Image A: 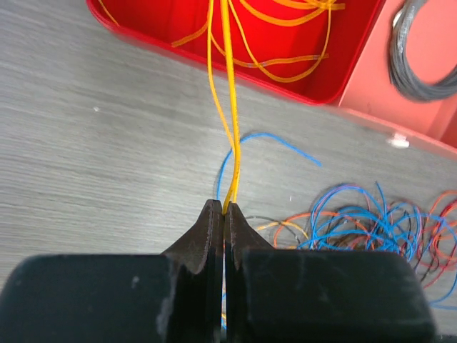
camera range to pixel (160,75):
23.1 centimeters.
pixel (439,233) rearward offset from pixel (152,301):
33.9 centimeters.
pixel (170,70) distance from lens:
23.1 centimeters.
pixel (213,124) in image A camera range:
25.4 centimeters.
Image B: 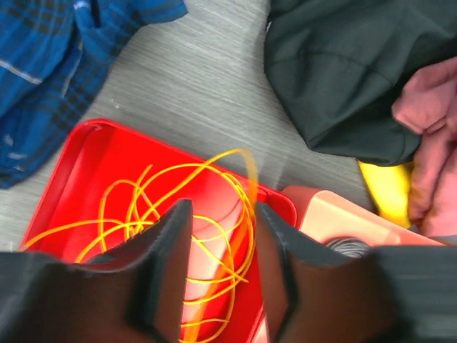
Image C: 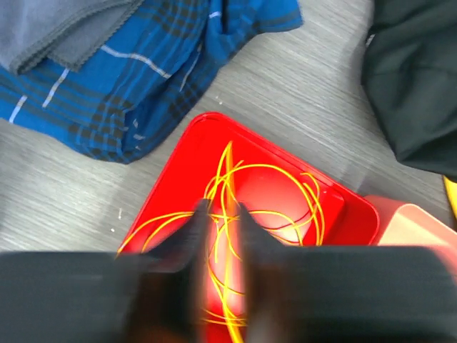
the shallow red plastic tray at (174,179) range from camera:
27.1 centimeters.
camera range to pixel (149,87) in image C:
21.9 centimeters.
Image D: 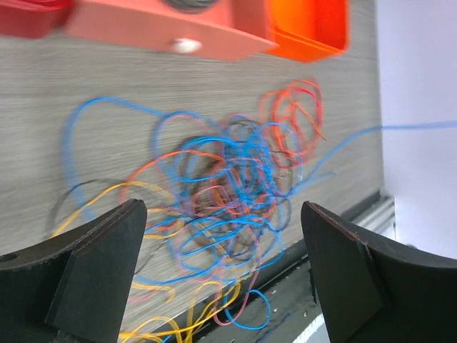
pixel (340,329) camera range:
9.8 centimeters.
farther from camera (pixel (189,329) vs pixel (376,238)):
Pixel (189,329).
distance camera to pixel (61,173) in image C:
26.1 centimeters.
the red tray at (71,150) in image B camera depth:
20.3 centimeters.
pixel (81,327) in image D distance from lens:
8.3 centimeters.
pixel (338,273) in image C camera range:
3.2 centimeters.
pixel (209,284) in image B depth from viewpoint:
27.4 centimeters.
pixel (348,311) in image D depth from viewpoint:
9.2 centimeters.
